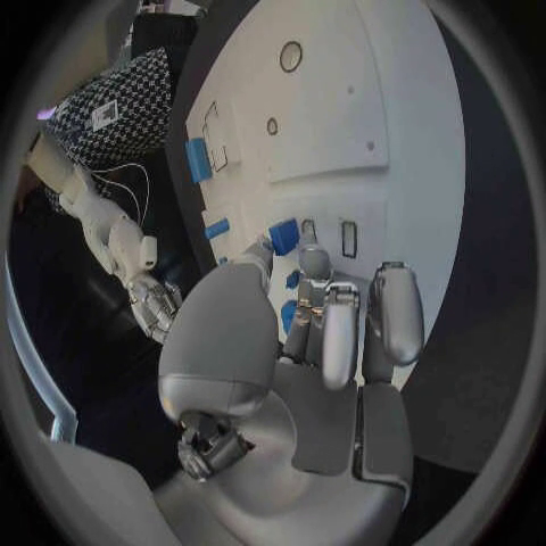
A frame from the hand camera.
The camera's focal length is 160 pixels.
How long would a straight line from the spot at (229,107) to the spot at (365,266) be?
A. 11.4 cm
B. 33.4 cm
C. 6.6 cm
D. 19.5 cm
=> D
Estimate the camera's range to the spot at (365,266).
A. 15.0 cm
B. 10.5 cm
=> B
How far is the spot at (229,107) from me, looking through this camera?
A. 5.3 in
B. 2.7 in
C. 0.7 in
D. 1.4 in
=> A
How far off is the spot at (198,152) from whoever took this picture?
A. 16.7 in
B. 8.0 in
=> B
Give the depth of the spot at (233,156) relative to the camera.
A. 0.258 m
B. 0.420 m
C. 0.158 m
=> C
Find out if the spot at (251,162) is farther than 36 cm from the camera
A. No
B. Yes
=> A
